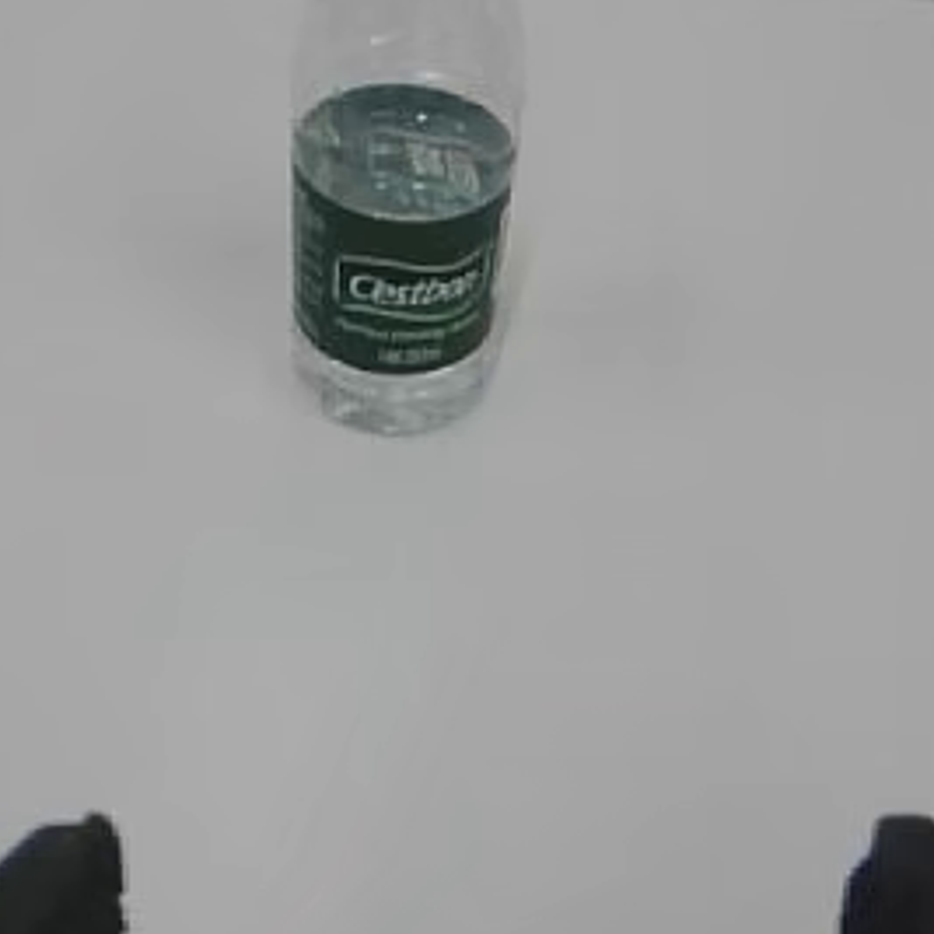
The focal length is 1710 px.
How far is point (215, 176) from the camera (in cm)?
56.2
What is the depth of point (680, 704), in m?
0.432
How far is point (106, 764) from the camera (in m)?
0.407
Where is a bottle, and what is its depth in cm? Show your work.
Location: (407, 50)
Opposite edges: (295, 106), (519, 106)
Size in pixels = 519 - 295 = 224 px
Physical size: about 5.5 cm
Depth = focal length * physical size / size in pixels = 1710 * 5.5 / 224 = 42.0 cm
